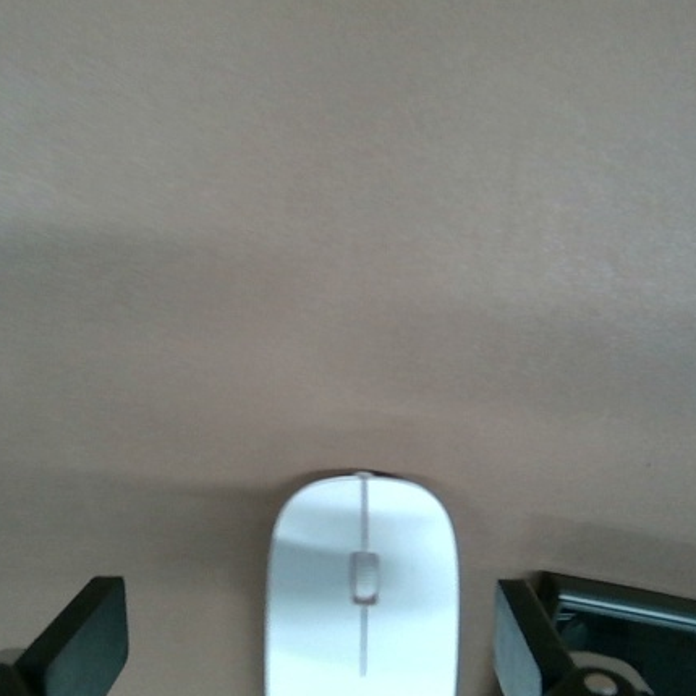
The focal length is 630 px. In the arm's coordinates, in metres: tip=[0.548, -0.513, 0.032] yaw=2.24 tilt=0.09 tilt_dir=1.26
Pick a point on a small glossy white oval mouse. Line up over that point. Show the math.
Small glossy white oval mouse: pixel (363, 619)
Going straight down, the gripper lands at: (311, 583)
Gap right in the picture: about 0.015 m
Gap up in the picture: about -0.010 m
Picture right, in the arm's axes = (cos(yaw), sin(yaw)) = (cos(2.24), sin(2.24)) = (-0.620, 0.784)
Picture up, in the arm's axes = (-sin(yaw), cos(yaw)) = (-0.784, -0.620)
Move = gap right * picture right + gap up * picture up = 0.015 * (-0.620, 0.784) + (-0.010) * (-0.784, -0.620) = (-0.001, 0.018) m
Goal = tip + move = (0.548, -0.513) + (-0.001, 0.018) = (0.547, -0.495) m
Distance to move = sqrt((-0.001)^2 + 0.018^2) = 0.018 m
Lined up before the move (within 0.02 m)? 0.018 < 0.02, so yes
